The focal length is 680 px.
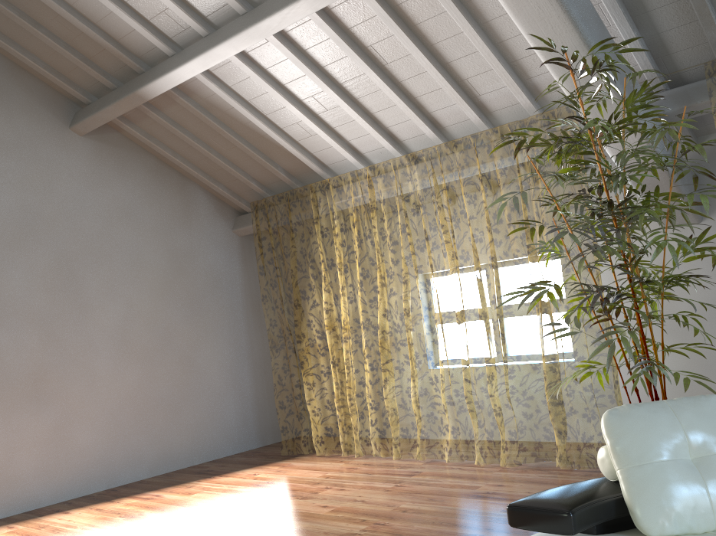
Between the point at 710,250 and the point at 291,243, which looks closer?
the point at 710,250

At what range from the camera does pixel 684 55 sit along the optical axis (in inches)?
175

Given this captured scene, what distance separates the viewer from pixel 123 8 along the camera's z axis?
195 inches

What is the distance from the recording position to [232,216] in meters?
7.49

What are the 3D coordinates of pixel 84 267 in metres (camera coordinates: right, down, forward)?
(-2.45, 0.00, 6.09)

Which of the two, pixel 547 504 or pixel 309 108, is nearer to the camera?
pixel 547 504

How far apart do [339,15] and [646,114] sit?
2204mm

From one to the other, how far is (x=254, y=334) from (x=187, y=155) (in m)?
2.08

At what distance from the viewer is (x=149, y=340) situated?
648cm

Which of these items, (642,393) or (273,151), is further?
(273,151)

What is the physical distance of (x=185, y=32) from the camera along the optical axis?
5.11 metres

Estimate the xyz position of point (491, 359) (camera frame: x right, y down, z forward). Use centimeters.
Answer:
(354, 244, 1815)

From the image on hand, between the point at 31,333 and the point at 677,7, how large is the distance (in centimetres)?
534

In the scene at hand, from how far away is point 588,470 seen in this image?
4735mm

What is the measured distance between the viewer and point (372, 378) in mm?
15519

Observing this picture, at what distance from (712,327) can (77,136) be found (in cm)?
557

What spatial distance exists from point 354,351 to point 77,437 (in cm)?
1053

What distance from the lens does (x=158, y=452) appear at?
251 inches

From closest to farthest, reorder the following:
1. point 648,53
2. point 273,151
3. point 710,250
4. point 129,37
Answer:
point 710,250 < point 648,53 < point 129,37 < point 273,151

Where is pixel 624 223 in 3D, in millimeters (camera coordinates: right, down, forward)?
(1321, -223, 3379)

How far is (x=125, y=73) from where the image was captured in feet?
18.7

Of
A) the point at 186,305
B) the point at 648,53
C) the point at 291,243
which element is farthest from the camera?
the point at 291,243

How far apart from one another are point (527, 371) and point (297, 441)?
641 cm
